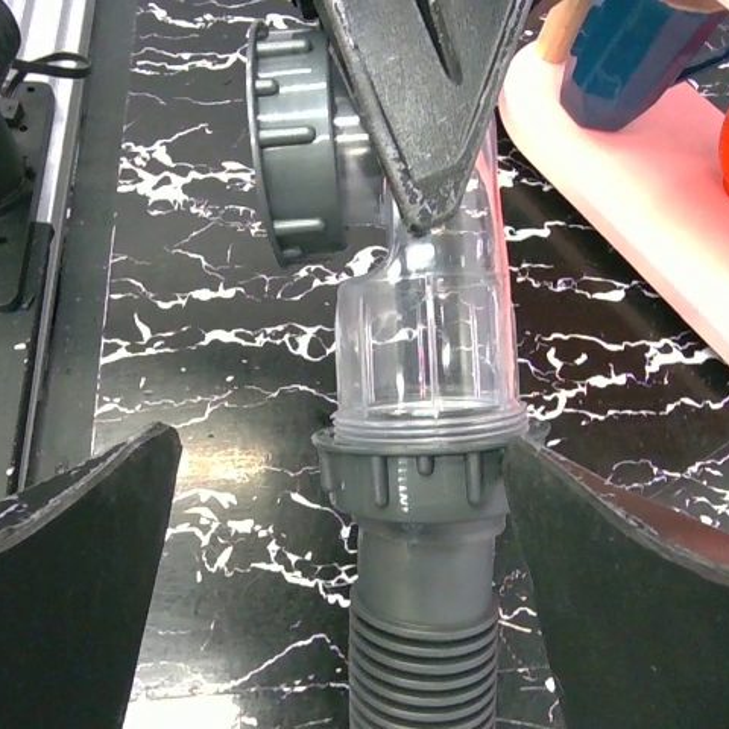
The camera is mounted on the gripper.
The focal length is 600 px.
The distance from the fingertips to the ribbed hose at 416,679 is 7.0 centimeters.
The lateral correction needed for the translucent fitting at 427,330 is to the right.
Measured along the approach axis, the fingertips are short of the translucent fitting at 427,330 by 2.7 centimeters.
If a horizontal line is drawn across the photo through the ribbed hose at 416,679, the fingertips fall above it.
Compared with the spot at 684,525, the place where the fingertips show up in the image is higher.
